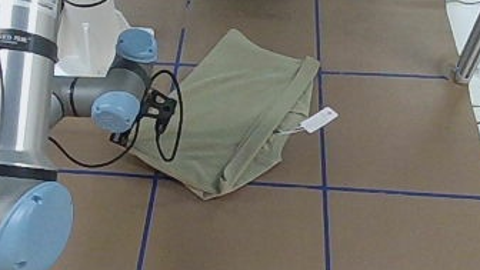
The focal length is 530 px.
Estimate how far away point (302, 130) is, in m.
1.34
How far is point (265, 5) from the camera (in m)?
1.63
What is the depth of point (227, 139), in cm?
130.2
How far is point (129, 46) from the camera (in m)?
0.96
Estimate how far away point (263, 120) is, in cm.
134.1
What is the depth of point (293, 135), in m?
1.32
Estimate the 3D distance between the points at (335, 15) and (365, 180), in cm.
63.9
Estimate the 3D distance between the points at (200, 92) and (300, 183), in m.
0.38
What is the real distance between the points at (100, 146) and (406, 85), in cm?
83.1
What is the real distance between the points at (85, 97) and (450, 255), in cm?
81.3
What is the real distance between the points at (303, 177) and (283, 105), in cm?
23.2
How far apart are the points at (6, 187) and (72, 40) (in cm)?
92.8
